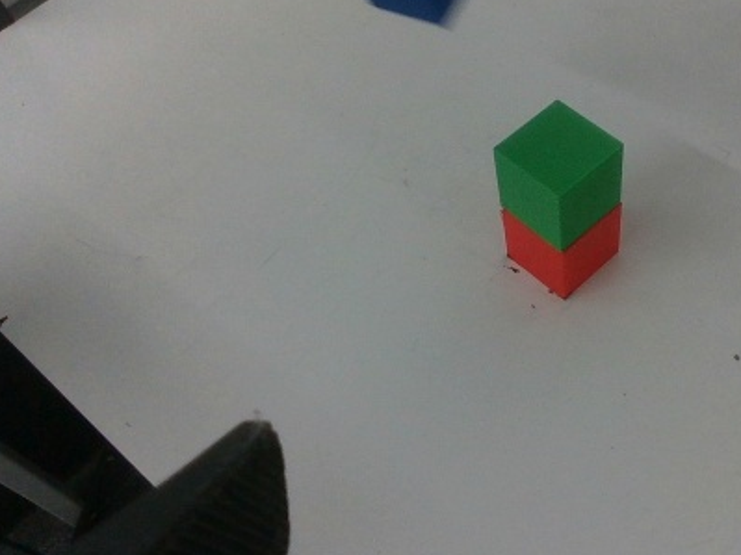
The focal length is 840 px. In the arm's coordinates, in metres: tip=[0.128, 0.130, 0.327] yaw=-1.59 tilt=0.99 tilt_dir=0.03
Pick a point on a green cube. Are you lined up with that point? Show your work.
Green cube: at (559, 160)
Spot straight below the gripper: below the picture
Error right in the picture ≈ 0.012 m
Error up in the picture ≈ 0.256 m
Picture right, in the arm's axes = (cos(yaw), sin(yaw)) = (cos(-1.59), sin(-1.59)) = (-0.019, -1.000)
Picture up, in the arm's axes = (-sin(yaw), cos(yaw)) = (1.000, -0.019)
Move = error right * picture right + error up * picture up = 0.012 * (-0.019, -1.000) + 0.256 * (1.000, -0.019) = (0.256, -0.017) m
New position = tip + move = (0.128, 0.130) + (0.256, -0.017) = (0.384, 0.113) m
Length of the move = sqrt(0.256^2 + (-0.017)^2) = 0.257 m
Lined up (within 0.02 m)? 0.257 >= 0.02, so no
